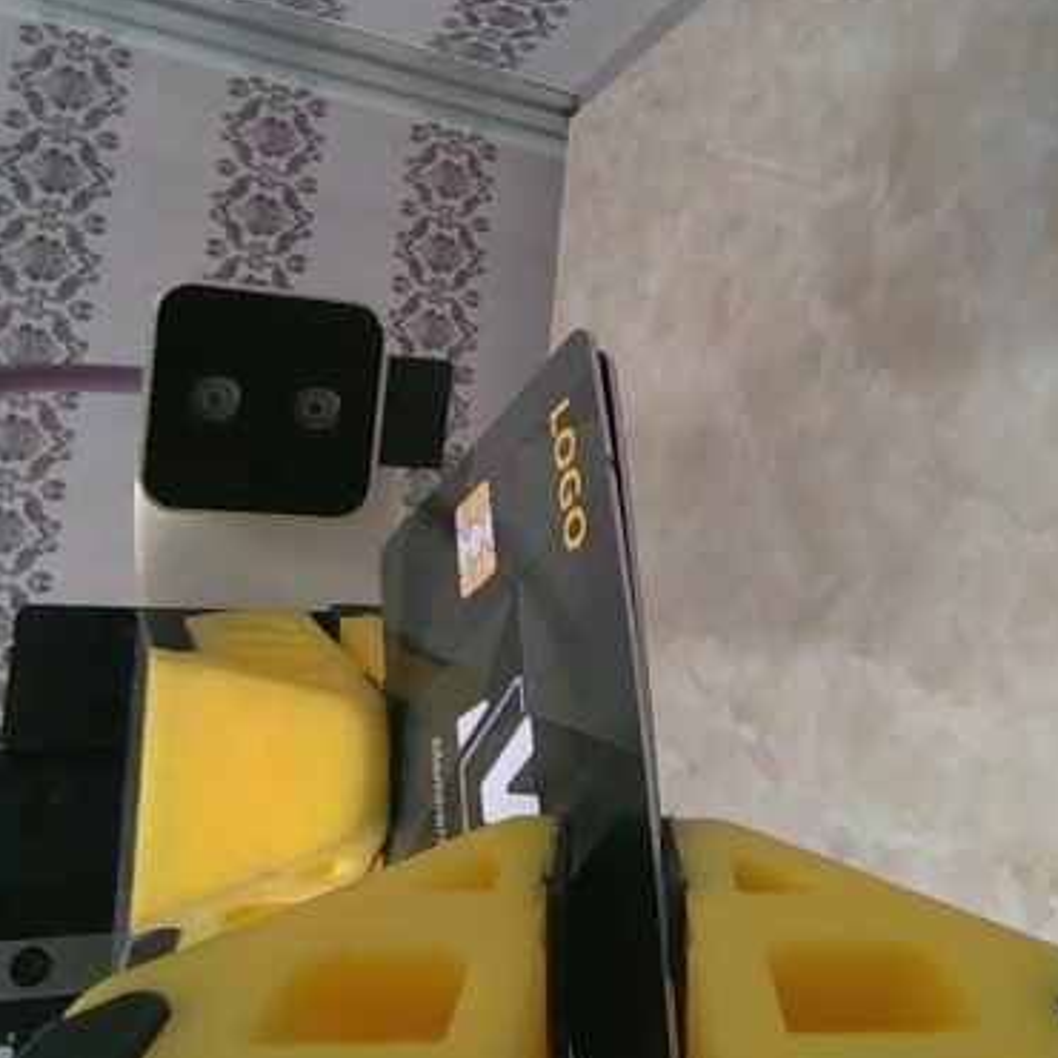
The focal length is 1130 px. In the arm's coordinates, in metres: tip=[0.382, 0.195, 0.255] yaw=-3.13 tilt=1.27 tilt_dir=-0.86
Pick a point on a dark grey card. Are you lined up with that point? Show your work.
Dark grey card: at (559, 696)
Going straight down, the gripper lands: right of the picture
Offset right in the picture: about -0.001 m
Offset up in the picture: about 0.014 m
Picture right, in the arm's axes = (cos(yaw), sin(yaw)) = (cos(-3.13), sin(-3.13)) = (-1.000, -0.012)
Picture up, in the arm's axes = (-sin(yaw), cos(yaw)) = (0.012, -1.000)
Move = offset right * picture right + offset up * picture up = -0.001 * (-1.000, -0.012) + 0.014 * (0.012, -1.000) = (0.001, -0.014) m
New position = tip + move = (0.382, 0.195) + (0.001, -0.014) = (0.383, 0.181) m
Distance to move = sqrt(0.001^2 + (-0.014)^2) = 0.014 m
Lined up (within 0.02 m)? 0.014 < 0.02, so yes
